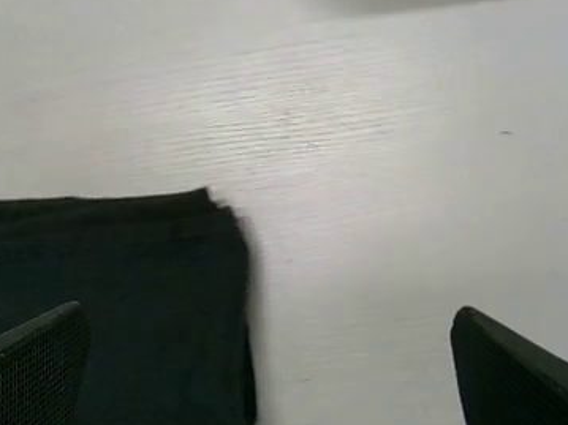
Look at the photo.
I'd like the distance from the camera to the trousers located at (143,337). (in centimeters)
39.6 centimeters.

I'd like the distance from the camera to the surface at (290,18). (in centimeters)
43.4 centimeters.

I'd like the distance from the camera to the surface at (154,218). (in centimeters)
40.4 centimeters.

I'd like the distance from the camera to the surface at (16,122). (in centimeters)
46.1 centimeters.

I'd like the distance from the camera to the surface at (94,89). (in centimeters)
45.3 centimeters.

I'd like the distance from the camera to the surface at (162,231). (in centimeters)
40.0 centimeters.

